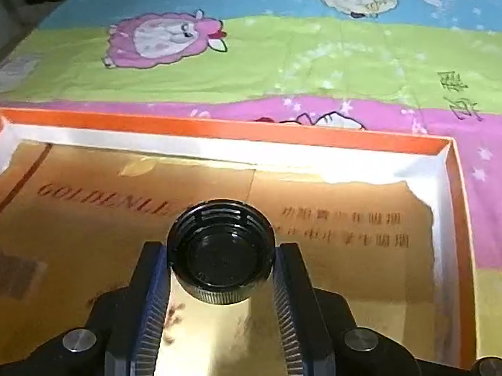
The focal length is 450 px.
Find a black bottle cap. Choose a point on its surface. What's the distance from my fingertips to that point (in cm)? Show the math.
Where the fingertips would meet: pixel (228, 262), depth ≈ 12.9 cm
Black bottle cap: pixel (222, 243), depth ≈ 12.7 cm
Ahead = object depth - fingertip depth = 12.7 - 12.9 = -0.2 cm
Right of the fingertips ≈ -0.2 cm
Down from the fingertips ≈ -0.7 cm
Straight-line distance = √(ahead² + right² + down²) = √((-0.2)² + (-0.2)² + (-0.7)²) = 0.8 cm
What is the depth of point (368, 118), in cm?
28.9
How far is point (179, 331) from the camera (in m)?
0.190
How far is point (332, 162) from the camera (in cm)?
24.9
